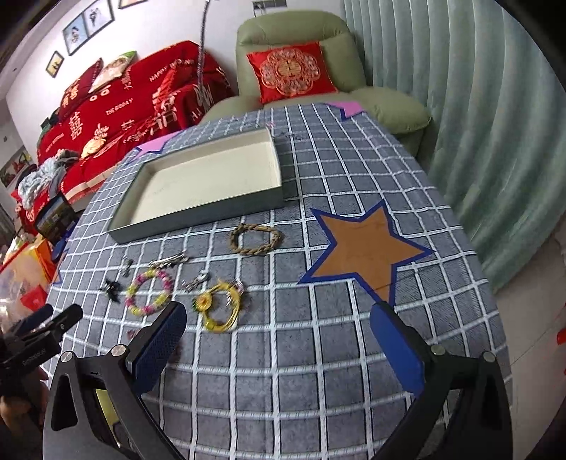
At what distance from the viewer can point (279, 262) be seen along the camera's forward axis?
0.236m

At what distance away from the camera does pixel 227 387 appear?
16.2cm

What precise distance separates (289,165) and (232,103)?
73.0 centimetres

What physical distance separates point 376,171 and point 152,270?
364mm

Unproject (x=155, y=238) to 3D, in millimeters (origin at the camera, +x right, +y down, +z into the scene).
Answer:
(-183, -5, 292)

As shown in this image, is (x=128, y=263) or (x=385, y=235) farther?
(x=128, y=263)

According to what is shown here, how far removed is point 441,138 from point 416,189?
641 mm

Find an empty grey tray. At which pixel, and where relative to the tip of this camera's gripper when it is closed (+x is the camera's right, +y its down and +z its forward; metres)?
(198,220), offset (-0.109, -0.065, 0.156)

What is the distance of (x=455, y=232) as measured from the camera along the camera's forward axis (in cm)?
21.6

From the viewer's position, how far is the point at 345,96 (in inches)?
33.29

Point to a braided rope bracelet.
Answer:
[256,239]

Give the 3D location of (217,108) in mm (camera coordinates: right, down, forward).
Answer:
(-263, -592, 809)

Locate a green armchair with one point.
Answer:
(301, 53)

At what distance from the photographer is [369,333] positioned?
17.5cm

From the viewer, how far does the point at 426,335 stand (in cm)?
16.0

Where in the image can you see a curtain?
(477, 124)

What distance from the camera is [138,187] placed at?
0.370 metres

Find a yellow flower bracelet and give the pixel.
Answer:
(219, 306)

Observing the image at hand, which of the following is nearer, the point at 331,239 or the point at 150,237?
the point at 331,239

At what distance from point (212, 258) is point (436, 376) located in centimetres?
24.4

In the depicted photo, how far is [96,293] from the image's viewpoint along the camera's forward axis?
9.63 inches
